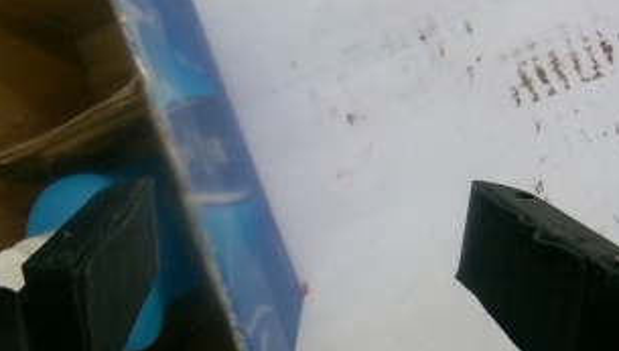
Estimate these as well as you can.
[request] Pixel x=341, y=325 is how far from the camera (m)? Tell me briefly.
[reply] Depth: 0.346 m.
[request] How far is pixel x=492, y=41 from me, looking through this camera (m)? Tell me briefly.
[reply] I'd estimate 0.323 m.
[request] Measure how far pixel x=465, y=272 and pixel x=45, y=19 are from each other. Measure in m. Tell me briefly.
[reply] roughly 0.290 m
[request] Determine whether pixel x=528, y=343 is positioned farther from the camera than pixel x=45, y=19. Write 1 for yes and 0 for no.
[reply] 0
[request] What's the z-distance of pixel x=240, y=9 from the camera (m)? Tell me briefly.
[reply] It's 0.320 m away.
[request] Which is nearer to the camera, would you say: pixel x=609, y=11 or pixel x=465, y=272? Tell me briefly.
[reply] Pretty sure it's pixel x=465, y=272.
